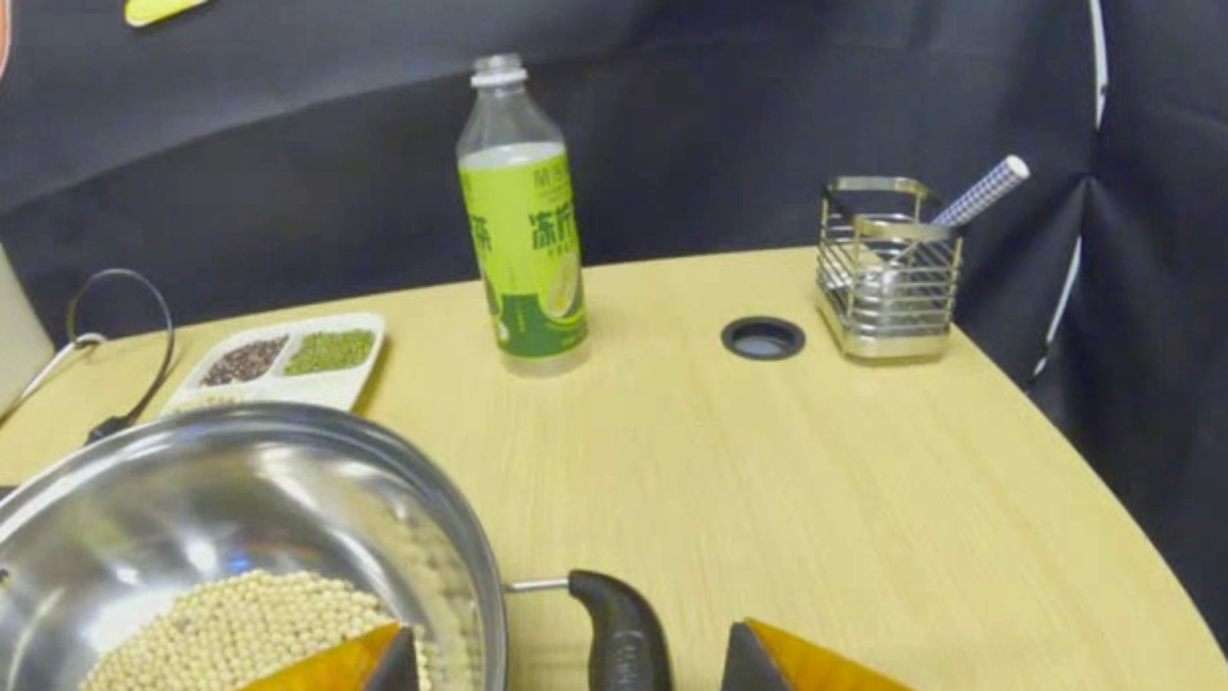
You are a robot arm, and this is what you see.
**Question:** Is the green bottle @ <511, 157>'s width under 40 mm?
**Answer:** No

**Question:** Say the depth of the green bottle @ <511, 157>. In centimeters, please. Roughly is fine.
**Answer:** 32 cm

